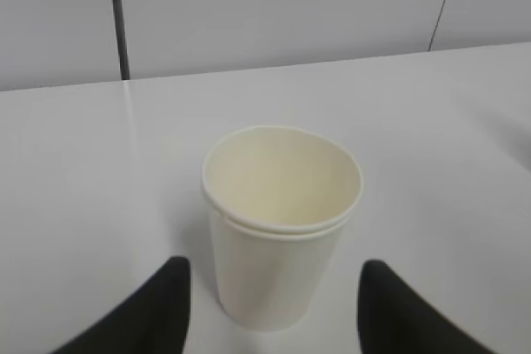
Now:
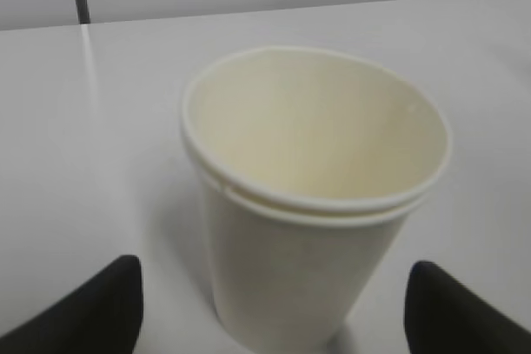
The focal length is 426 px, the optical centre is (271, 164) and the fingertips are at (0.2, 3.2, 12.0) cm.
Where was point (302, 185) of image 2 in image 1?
[281, 213]
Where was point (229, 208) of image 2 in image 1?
[227, 229]
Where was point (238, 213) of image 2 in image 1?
[233, 232]
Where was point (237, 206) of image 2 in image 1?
[232, 228]
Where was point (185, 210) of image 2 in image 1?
[200, 228]
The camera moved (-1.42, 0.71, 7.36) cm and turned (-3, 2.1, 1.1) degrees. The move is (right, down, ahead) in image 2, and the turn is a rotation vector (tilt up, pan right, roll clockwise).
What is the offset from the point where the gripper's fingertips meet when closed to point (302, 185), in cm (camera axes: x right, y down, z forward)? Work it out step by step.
Match in image 1: (281, 213)
Lens distortion: small
With the camera's turn undone = (281, 213) rotated by (3, -2.1, -1.1) degrees = (266, 190)
Disparity in x = 266 - 302 = -36 px
Pixels from centre = 266 - 271 = -5 px
Depth = (focal length * move right - pixels from centre * move ahead) / disparity = (426 * (-1.42) - (-5) * 7.36) / (-36) = (-604.92 - (-36.8)) / (-36) = -568.12 / (-36) = 15.8 cm
Right of the camera = (x - centre x) * depth / focal length = (302 - 271) * 15.8 / 426 = 1.1 cm
Down from the camera = (y - centre y) * depth / focal length = (185 - 164) * 15.8 / 426 = 0.8 cm
From the fingertips = (right, down, depth) - fingertips = (1.1, 0.8, 15.8) - (0.2, 3.2, 12.0) = (0.9, -2.4, 3.8) cm
Between the fingers? no
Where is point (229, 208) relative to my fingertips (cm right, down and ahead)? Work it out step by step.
Match in image 1: (227, 229)
Lens distortion: small
With the camera's turn undone = (227, 229) rotated by (3, -2.1, -1.1) degrees = (213, 208)
Disparity in x = 213 - 229 = -16 px
Pixels from centre = 213 - 271 = -58 px
Depth = (focal length * move right - pixels from centre * move ahead) / disparity = (426 * (-1.42) - (-58) * 7.36) / (-16) = (-604.92 - (-426.88)) / (-16) = -178.04 / (-16) = 11.1 cm
Right of the camera = (x - centre x) * depth / focal length = (229 - 271) * 11.1 / 426 = -1.1 cm
Down from the camera = (y - centre y) * depth / focal length = (208 - 164) * 11.1 / 426 = 1.1 cm
From the fingertips = (right, down, depth) - fingertips = (-1.1, 1.1, 11.1) - (0.2, 3.2, 12.0) = (-1.3, -2.1, -0.9) cm
Between the fingers? no
